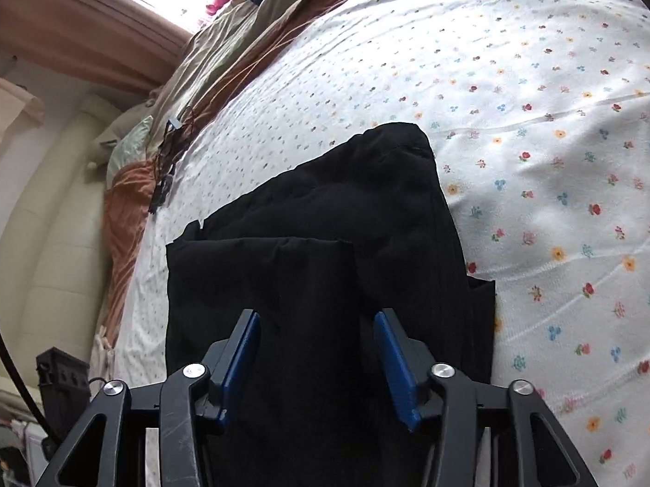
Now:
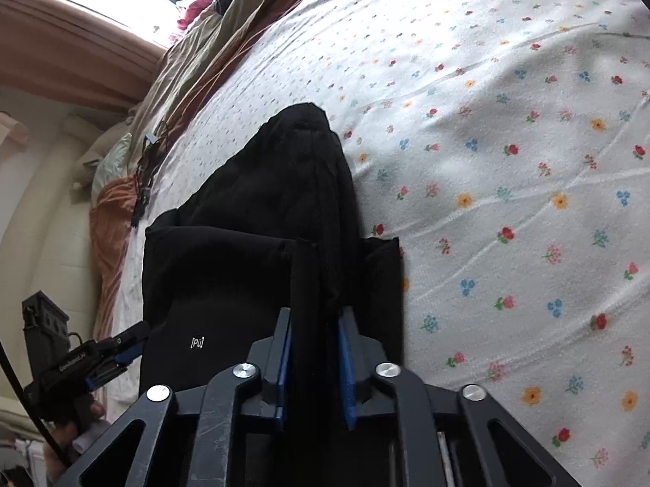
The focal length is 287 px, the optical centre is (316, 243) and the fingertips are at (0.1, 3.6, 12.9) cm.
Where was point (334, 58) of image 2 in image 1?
[400, 68]
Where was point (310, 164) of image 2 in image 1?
[426, 196]
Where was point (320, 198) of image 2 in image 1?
[438, 233]
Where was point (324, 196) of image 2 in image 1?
[441, 231]
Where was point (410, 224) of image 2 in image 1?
[505, 267]
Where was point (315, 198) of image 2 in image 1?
[433, 233]
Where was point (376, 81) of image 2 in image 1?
[457, 106]
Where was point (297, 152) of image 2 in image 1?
[406, 177]
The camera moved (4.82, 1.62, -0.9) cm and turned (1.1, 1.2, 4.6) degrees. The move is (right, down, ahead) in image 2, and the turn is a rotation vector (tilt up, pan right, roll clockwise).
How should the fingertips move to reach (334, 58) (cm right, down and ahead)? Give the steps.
In image 1: (400, 68)
Lens distortion: too large to triangulate
Depth ≈ 25.7 cm
Right of the camera ≈ 1.9 cm
Down from the camera ≈ -19.7 cm
Offset = (right, down, depth) − fingertips = (1.9, -19.7, 25.7) − (0.1, 3.6, 12.9) = (1.8, -23.3, 12.8) cm
Between the fingers? no
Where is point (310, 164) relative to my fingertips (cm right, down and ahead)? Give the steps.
In image 1: (426, 196)
Lens distortion: small
Without the rotation = (426, 196) rotated by (-1.1, -1.2, -4.6) degrees = (415, 194)
Disparity in x = 415 − 310 = 105 px
Pixels from centre = 415 − 316 = 99 px
Depth = (focal length × move right − pixels from centre × move ahead) ÷ disparity = (287 × 4.82 − 99 × (-0.9)) ÷ 105 = (1383.34 − (-89.1)) ÷ 105 = 1472.44 ÷ 105 = 14.0 cm
Right of the camera = (x − centre x) × depth ÷ focal length = (310 − 316) × 14.0 ÷ 287 = -0.3 cm
Down from the camera = (y − centre y) × depth ÷ focal length = (164 − 243) × 14.0 ÷ 287 = -3.9 cm
Offset = (right, down, depth) − fingertips = (-0.3, -3.9, 14.0) − (0.1, 3.6, 12.9) = (-0.4, -7.5, 1.1) cm
Between the fingers? no
